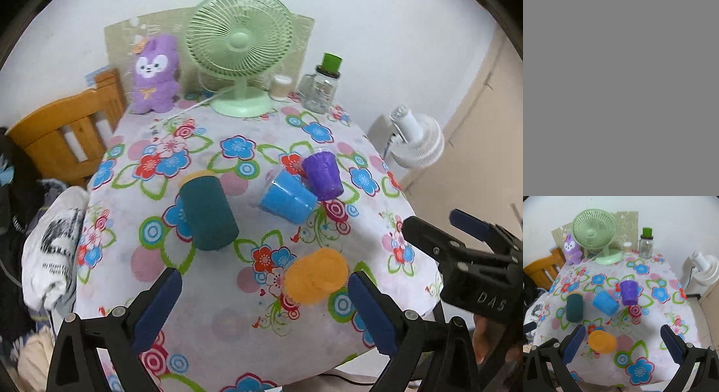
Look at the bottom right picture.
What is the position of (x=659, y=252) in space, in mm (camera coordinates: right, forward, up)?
(274, 574, 297)

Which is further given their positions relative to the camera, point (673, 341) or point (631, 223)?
point (631, 223)

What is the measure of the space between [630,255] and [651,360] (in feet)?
1.829

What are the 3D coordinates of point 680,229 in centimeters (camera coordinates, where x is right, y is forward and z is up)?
(42.8, 44.3, 47.7)

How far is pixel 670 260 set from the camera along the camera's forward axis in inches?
26.61

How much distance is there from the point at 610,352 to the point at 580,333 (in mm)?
181

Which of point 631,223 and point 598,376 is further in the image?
point 631,223

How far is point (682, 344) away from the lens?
0.205 feet

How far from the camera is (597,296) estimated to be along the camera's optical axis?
294mm

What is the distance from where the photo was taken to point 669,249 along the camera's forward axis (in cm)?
59.8

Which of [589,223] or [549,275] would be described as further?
[549,275]

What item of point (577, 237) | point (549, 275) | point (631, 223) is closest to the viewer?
point (577, 237)

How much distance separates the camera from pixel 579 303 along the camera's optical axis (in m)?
0.318

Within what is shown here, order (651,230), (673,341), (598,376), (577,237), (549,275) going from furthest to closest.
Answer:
(549,275), (651,230), (577,237), (598,376), (673,341)

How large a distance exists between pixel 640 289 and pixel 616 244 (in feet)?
1.302

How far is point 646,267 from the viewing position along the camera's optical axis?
47.2 centimetres

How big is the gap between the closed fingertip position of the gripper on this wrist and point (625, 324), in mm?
180

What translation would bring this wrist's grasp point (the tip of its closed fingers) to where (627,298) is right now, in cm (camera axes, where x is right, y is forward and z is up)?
(1.8, 17.2, 2.8)

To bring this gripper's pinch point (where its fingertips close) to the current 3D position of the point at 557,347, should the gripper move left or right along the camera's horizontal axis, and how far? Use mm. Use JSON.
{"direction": "left", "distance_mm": 62}

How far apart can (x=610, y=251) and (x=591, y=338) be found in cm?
52.7

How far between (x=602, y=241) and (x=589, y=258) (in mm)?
249

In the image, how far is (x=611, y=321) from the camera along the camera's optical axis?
1.015ft

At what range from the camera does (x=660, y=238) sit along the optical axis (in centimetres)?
53.1

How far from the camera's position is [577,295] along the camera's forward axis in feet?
1.074

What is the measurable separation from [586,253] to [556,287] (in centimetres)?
33.6

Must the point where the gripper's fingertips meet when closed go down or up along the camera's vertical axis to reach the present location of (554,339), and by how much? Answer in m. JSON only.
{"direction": "down", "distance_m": 0.024}

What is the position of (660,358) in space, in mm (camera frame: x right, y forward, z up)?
(120, 213, -197)
